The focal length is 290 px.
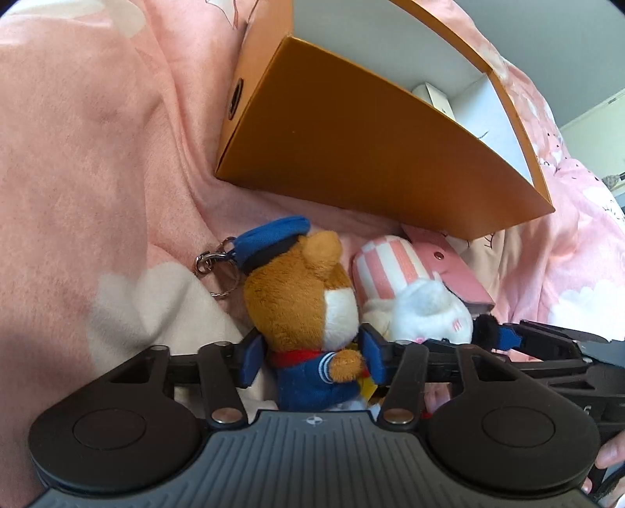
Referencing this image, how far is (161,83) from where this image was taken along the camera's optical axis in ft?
0.502

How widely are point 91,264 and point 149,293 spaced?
0.034 meters

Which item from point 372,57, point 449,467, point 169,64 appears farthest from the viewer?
point 372,57

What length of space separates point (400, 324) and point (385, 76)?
1.027 ft

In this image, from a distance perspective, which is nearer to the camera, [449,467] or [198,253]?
[449,467]

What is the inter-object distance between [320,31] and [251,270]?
28.3 centimetres

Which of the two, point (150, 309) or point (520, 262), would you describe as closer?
point (150, 309)

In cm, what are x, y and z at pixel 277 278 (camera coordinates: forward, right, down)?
(12.5, -1.5, 0.7)

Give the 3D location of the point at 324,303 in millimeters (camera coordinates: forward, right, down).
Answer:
(120, 5, 17)

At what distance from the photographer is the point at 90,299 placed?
70 millimetres

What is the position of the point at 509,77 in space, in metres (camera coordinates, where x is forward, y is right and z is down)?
(0.586, 0.583, -0.546)

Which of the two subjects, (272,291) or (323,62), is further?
(272,291)

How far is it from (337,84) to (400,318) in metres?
0.132

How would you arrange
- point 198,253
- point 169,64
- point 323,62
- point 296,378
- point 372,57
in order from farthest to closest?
1. point 372,57
2. point 169,64
3. point 198,253
4. point 296,378
5. point 323,62

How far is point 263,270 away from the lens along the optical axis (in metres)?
0.129

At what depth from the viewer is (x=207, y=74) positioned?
0.595ft

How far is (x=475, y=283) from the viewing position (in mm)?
239

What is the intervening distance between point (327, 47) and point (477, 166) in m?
0.232

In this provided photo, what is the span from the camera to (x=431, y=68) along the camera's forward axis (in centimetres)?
28.9

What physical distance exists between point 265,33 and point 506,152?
0.290 metres

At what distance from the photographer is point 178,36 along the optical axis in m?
0.174

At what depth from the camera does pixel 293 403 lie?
11.9 cm

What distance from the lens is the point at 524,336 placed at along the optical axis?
0.536 ft
